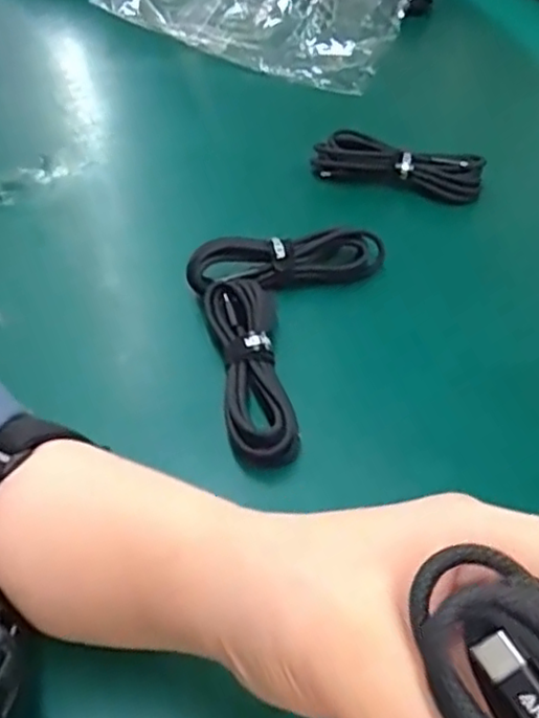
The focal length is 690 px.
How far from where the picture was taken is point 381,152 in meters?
0.464

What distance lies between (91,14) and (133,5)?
4.8 cm

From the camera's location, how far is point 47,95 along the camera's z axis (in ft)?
1.849

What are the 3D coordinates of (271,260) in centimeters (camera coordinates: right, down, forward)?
(0.1, -5.9, 40.3)

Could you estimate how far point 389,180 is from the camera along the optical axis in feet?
1.569

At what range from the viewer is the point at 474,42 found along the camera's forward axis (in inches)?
29.34

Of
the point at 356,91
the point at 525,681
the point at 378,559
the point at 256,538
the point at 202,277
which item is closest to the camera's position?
the point at 525,681

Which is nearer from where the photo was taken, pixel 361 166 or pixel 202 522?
pixel 202 522

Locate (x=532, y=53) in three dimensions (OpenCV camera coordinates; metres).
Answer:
(0.274, -0.319, 0.718)

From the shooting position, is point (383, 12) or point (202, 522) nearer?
point (202, 522)

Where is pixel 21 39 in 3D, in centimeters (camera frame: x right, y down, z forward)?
(-24.1, -31.0, 64.2)

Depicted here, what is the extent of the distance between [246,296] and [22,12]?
50.4cm

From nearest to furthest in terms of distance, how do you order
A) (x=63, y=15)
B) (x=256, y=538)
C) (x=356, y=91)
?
(x=256, y=538) → (x=356, y=91) → (x=63, y=15)

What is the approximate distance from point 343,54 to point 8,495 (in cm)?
50.4

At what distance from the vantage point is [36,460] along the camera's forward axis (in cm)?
24.0

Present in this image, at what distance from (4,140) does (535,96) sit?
53.7 cm

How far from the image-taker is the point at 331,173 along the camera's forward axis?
478 millimetres

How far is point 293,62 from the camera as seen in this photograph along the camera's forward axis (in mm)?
592

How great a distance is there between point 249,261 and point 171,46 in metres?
0.323

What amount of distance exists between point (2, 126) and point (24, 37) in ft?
0.538

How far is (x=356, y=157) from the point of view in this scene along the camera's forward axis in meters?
0.464

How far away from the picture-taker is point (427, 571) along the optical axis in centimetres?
15.1
